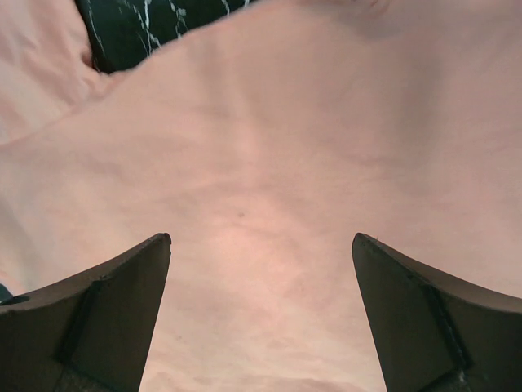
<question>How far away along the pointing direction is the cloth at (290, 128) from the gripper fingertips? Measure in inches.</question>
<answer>4.5</answer>
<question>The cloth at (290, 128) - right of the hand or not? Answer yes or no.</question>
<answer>Yes.</answer>
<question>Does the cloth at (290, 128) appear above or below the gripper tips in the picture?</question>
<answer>Above.</answer>
